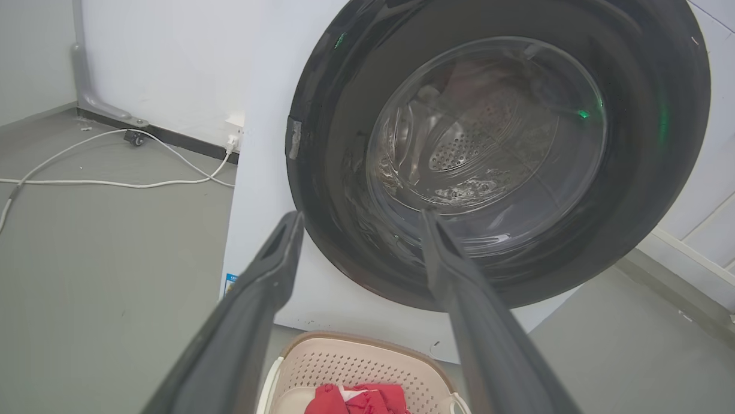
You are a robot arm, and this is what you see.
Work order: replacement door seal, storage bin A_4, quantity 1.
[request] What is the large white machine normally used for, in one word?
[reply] Washing
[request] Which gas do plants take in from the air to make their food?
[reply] Carbon dioxide
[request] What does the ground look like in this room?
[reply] It is a plain, smooth grey floor.
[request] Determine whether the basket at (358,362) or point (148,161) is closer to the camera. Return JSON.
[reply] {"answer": "basket at (358,362)"}
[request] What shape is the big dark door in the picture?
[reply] Round, like a circle
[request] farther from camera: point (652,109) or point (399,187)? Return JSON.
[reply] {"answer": "point (399,187)"}
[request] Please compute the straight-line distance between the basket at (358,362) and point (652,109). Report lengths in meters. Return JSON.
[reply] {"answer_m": 0.557}
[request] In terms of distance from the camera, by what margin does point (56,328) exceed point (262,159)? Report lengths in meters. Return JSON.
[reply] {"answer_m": 0.106}
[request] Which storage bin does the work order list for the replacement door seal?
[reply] The work order lists storage bin A_4.
